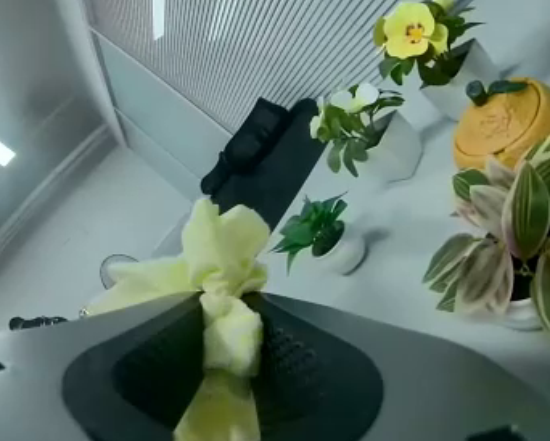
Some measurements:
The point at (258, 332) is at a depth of 97 millimeters.
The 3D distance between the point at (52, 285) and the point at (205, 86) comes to 3262 millimeters.
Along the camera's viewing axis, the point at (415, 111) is 375 millimeters out.
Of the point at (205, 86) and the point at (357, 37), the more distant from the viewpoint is the point at (205, 86).
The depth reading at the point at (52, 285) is 2386 millimeters.
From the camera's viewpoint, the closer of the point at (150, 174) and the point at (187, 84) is the point at (187, 84).
